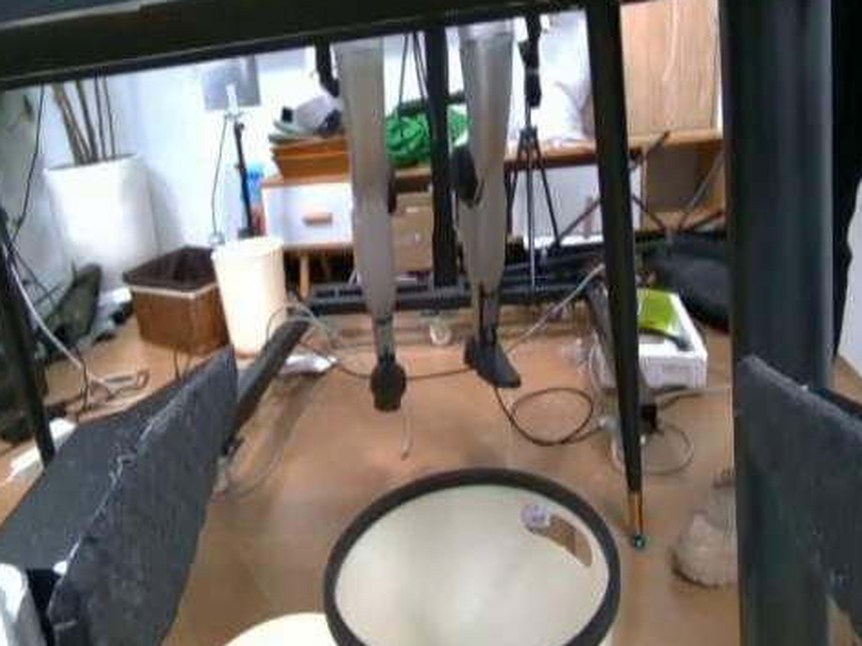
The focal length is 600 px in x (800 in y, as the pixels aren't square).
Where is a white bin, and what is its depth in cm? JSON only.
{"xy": [473, 586], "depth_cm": 58.5}
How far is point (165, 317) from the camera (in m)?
2.267
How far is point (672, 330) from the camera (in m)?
1.917
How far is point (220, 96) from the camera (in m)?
2.147
